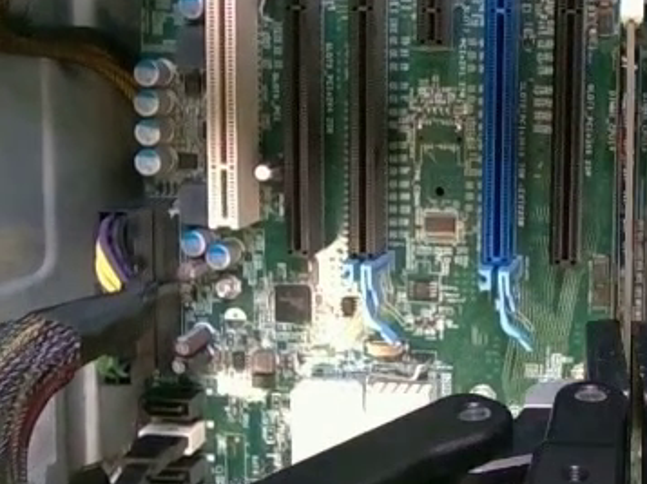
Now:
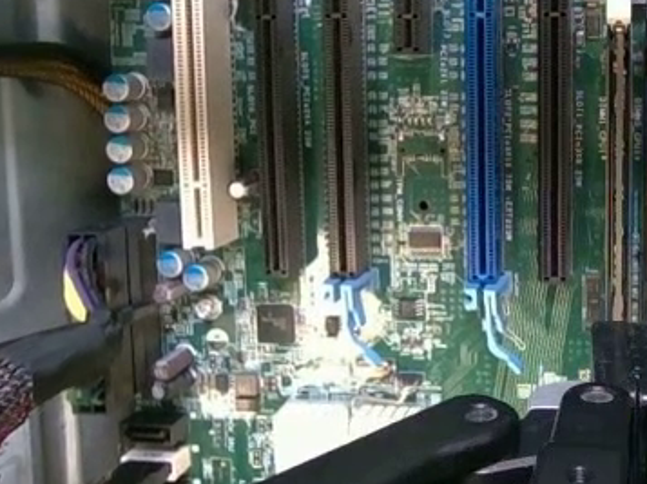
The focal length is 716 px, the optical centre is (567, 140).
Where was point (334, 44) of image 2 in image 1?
[360, 35]
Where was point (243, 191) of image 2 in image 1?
[268, 174]
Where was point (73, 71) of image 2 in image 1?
[105, 56]
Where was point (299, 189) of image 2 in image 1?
[320, 174]
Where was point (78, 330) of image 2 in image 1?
[116, 298]
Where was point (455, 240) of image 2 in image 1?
[469, 225]
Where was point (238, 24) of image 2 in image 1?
[266, 15]
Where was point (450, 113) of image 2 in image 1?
[467, 104]
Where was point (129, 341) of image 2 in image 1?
[153, 317]
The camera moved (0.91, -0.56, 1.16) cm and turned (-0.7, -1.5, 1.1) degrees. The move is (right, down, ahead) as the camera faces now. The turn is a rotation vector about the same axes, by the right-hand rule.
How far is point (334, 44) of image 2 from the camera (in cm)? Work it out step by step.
Match in image 1: (360, 35)
Lens distortion: small
Without the rotation = (360, 35) rotated by (0.7, 1.5, -1.1) degrees = (378, 31)
Shift in x = 378 - 334 = 44 px
Pixels from centre = 378 - 567 = -189 px
Depth = (focal length × move right - pixels from centre × move ahead) / shift = (716 × 0.91 - (-189) × 1.16) / 44 = (651.56 - (-219.24)) / 44 = 870.8 / 44 = 19.8 cm
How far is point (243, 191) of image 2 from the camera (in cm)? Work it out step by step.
Match in image 1: (268, 174)
Lens distortion: small
Without the rotation = (268, 174) rotated by (0.7, 1.5, -1.1) degrees = (291, 170)
Shift in x = 291 - 243 = 48 px
Pixels from centre = 291 - 567 = -276 px
Depth = (focal length × move right - pixels from centre × move ahead) / shift = (716 × 0.91 - (-276) × 1.16) / 48 = (651.56 - (-320.16)) / 48 = 971.72 / 48 = 20.2 cm
